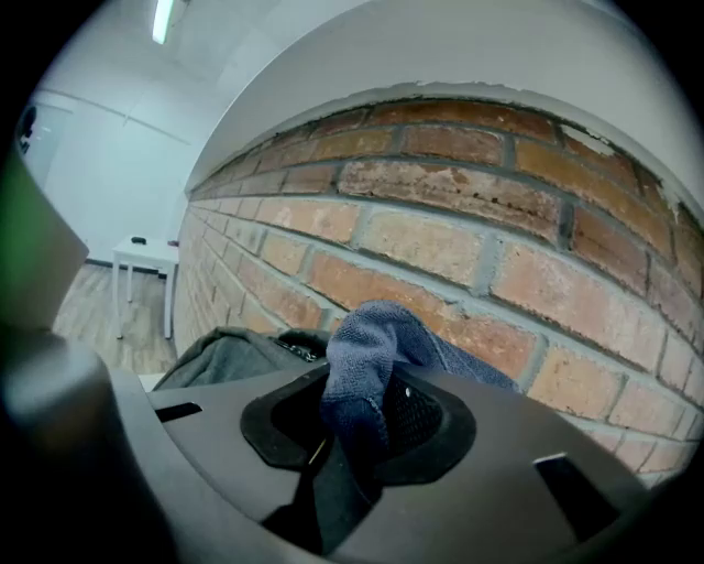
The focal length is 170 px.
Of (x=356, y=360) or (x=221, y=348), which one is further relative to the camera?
(x=221, y=348)

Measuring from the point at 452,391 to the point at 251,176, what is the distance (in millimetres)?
529

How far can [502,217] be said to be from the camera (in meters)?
0.104

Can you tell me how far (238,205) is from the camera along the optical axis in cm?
35.2

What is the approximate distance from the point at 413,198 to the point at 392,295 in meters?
0.091

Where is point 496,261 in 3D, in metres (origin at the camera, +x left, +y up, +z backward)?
(-0.103, 0.014, -0.104)

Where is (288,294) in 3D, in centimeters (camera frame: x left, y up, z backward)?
(9.1, -1.8, -20.5)

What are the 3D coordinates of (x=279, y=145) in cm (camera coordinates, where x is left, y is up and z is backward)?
(17.8, 30.3, -29.5)

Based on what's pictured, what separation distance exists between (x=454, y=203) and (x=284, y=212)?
0.230 m

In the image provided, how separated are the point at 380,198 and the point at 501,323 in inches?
6.01

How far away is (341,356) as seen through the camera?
0.083 m

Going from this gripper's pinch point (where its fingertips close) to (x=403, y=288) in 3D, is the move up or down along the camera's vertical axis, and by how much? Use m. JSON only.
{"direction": "up", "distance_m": 0.047}

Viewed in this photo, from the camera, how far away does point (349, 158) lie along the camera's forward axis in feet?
0.611

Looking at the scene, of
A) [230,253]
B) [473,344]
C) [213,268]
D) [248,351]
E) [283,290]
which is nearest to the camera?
[473,344]

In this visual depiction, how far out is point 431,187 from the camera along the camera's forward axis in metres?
0.134

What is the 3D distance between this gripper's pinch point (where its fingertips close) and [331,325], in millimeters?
65

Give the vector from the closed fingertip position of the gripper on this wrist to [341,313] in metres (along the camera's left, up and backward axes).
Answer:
(0.011, 0.020, -0.058)

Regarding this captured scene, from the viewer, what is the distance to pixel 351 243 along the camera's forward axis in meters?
0.168

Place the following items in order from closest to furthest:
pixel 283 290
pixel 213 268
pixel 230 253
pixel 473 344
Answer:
pixel 473 344 < pixel 283 290 < pixel 230 253 < pixel 213 268

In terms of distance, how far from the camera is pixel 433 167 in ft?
0.439

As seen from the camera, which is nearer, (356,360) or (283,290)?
(356,360)

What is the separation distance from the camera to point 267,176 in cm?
29.1

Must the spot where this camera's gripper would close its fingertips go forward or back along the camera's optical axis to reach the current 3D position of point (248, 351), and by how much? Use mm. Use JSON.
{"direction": "forward", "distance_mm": 23}

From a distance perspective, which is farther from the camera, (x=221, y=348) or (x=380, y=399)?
(x=221, y=348)

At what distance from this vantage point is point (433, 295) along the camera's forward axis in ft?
0.411

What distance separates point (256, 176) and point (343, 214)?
319mm
